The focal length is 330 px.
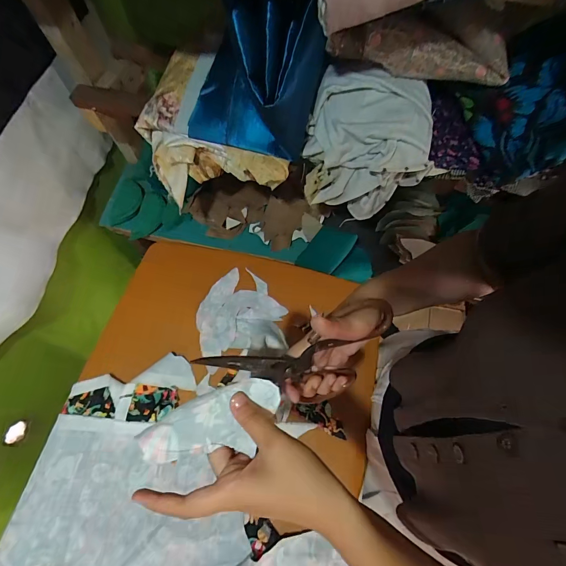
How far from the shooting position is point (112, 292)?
918 millimetres

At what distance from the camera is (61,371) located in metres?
0.856

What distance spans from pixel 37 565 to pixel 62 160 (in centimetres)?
72.8

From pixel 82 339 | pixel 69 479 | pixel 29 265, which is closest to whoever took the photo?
pixel 69 479

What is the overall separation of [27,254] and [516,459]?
0.828 metres

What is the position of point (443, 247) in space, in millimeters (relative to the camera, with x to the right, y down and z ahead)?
(186, -42, 382)

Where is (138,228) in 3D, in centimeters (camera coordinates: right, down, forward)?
(-34.5, -13.0, 78.6)

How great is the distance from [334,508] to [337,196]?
0.439m

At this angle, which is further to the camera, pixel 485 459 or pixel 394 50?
pixel 394 50

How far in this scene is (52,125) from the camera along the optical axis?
683 mm

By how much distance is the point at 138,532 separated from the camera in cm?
46.4

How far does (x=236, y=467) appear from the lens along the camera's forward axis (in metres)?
0.247

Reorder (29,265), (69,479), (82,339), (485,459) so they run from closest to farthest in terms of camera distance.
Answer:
1. (485,459)
2. (69,479)
3. (29,265)
4. (82,339)

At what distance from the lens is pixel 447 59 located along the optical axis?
440mm

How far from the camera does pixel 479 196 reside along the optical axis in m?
0.521

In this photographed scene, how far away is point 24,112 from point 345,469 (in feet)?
2.779

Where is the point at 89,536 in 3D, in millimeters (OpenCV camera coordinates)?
(-274, 359, 467)

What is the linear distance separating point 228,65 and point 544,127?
448mm

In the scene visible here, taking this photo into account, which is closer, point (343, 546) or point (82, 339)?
point (343, 546)

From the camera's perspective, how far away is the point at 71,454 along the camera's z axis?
51.3 cm

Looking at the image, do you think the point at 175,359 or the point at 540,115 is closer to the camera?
the point at 540,115

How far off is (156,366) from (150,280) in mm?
170

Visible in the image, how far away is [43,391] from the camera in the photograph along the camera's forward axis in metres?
0.818
